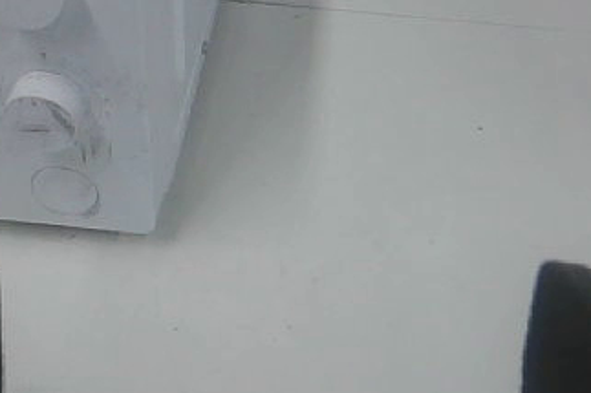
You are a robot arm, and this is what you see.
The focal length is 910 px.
- Seen from the wrist camera, if the round button seen at (64, 191) were carried over to a box held by the gripper, which way would the round button seen at (64, 191) move, left or right?
(A) right
(B) left
- (A)
- If a printed copy of the photo were rotated by 180 degrees twice, where would the round button seen at (64, 191) be, left or right?
(A) right
(B) left
- (B)
